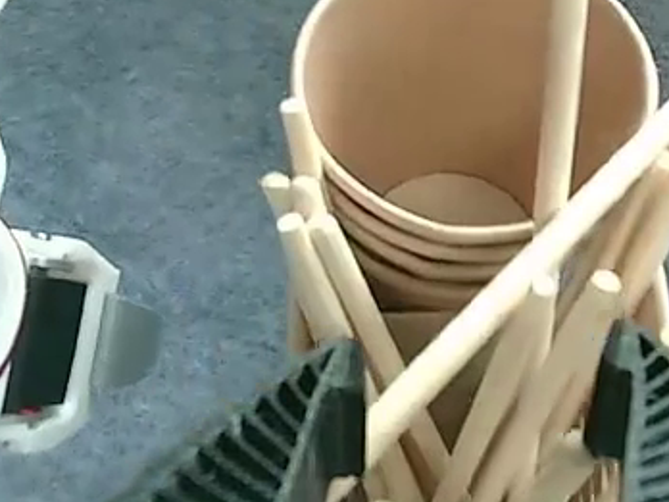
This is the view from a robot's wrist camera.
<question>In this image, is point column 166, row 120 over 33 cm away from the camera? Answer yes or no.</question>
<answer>yes</answer>
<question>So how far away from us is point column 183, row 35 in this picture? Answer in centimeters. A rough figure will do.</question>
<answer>50</answer>
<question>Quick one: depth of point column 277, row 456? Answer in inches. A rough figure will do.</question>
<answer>4</answer>
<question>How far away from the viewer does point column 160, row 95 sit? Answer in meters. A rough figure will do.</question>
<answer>0.48</answer>
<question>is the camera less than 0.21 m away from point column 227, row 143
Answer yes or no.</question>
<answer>no</answer>
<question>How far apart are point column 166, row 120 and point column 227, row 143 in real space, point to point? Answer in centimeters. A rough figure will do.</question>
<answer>4</answer>
